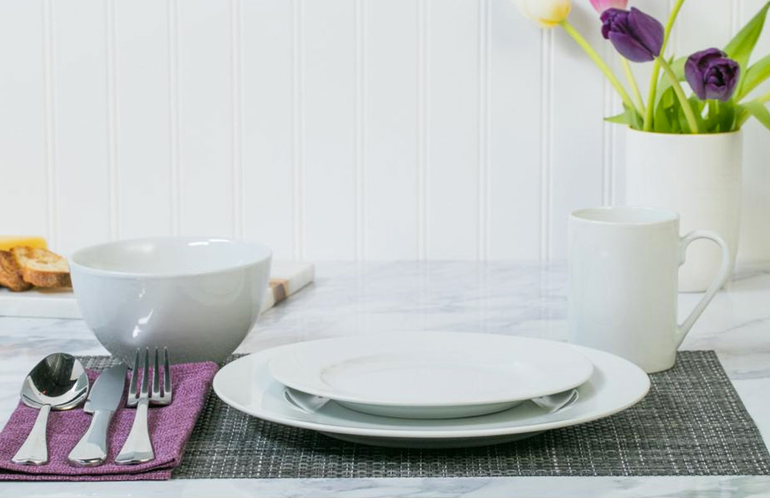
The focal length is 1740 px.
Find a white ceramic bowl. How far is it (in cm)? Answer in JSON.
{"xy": [172, 294], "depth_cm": 121.5}
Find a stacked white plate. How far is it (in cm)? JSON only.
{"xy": [432, 387], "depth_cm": 112.3}
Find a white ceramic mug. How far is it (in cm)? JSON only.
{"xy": [632, 282], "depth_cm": 122.5}
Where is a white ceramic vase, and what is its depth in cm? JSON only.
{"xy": [690, 190], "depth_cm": 150.3}
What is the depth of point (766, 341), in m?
1.340
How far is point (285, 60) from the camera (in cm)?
169.2
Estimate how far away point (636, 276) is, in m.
1.224
